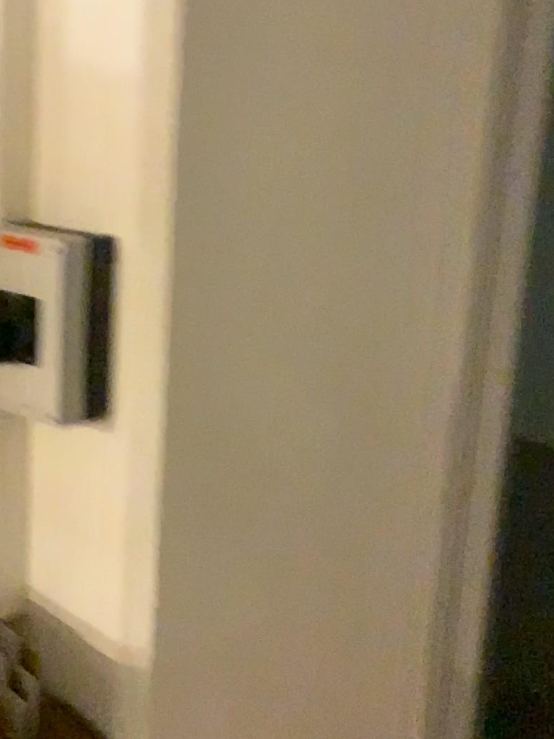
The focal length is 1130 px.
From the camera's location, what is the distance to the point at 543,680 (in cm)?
251

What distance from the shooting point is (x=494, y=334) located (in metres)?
2.01

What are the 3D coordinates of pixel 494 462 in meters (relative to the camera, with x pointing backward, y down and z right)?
(-2.09, 0.17, 0.40)

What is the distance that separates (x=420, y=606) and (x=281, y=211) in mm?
894

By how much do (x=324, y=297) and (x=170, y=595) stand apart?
18.6 inches

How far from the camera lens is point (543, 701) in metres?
2.52

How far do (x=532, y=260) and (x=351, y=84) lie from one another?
149 centimetres

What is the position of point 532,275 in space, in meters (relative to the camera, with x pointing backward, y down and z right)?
(-2.95, -0.24, 0.66)

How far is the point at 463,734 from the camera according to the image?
7.32 feet

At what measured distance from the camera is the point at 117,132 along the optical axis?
1.42 m

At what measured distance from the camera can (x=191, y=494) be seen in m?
1.50

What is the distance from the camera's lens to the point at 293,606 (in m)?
1.74

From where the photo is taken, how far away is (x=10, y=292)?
1556mm

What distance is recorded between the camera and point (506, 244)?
1.98 m

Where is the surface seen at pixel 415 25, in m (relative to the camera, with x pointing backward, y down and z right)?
(-1.66, -0.51, 0.20)

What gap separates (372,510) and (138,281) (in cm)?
65
